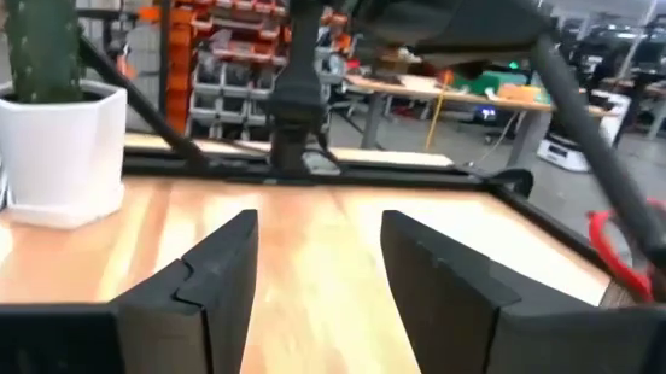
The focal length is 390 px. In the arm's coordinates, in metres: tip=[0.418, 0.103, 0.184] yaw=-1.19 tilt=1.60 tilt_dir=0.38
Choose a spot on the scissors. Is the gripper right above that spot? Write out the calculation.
Scissors: pixel (635, 275)
Going straight down, the gripper lands: below the picture
Gap right in the picture ~ 0.251 m
Gap up in the picture ~ 0.133 m
Picture right, in the arm's axes = (cos(yaw), sin(yaw)) = (cos(-1.19), sin(-1.19)) = (0.372, -0.928)
Picture up, in the arm's axes = (-sin(yaw), cos(yaw)) = (0.928, 0.372)
Move = gap right * picture right + gap up * picture up = 0.251 * (0.372, -0.928) + 0.133 * (0.928, 0.372) = (0.217, -0.183) m
Goal = tip + move = (0.418, 0.103) + (0.217, -0.183) = (0.635, -0.080) m
Length of the move = sqrt(0.217**2 + (-0.183)**2) = 0.284 m
Lined up (within 0.02 m)? 0.284 >= 0.02, so no
